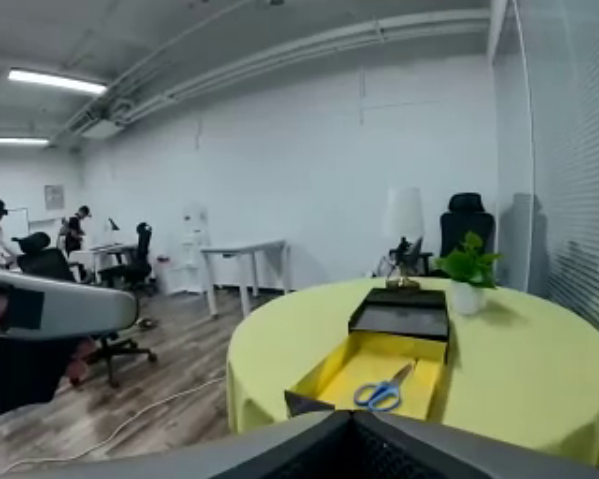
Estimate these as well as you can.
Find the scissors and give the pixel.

[386, 388]

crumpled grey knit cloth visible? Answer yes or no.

no

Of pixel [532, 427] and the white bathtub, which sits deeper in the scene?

There isn't a white bathtub in this view.

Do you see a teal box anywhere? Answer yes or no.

no

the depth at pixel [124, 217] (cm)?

about 526.6cm

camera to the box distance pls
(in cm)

about 43.7cm

